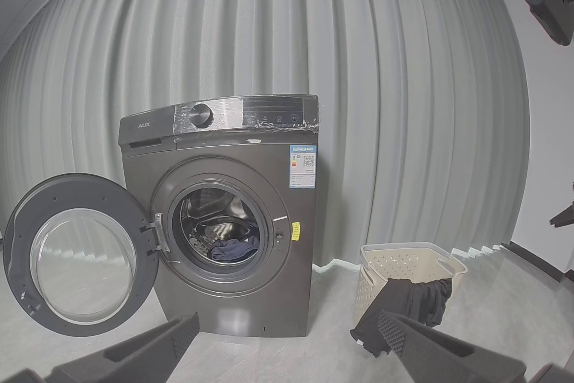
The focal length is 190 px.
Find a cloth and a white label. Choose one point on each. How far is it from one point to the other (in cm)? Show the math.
Cloth: pixel (420, 303), depth ≈ 47.4 cm
White label: pixel (303, 156), depth ≈ 46.7 cm
Gap across the image ≈ 55.4 cm
Depth gap = 47.4 - 46.7 = 0.7 cm
Straight-line distance = √(gap across the image² + depth gap²) = √(55.4² + 0.7²) = 55.4 cm
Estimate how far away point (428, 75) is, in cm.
79.8
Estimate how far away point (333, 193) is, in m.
1.050
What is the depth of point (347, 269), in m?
1.180
